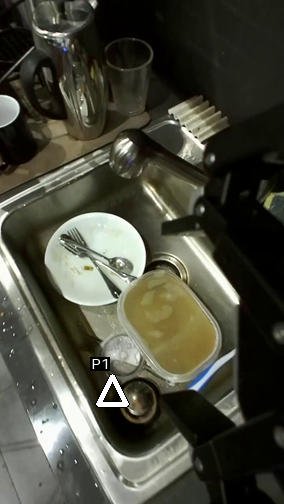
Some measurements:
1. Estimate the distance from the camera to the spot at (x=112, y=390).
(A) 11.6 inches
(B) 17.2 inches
B
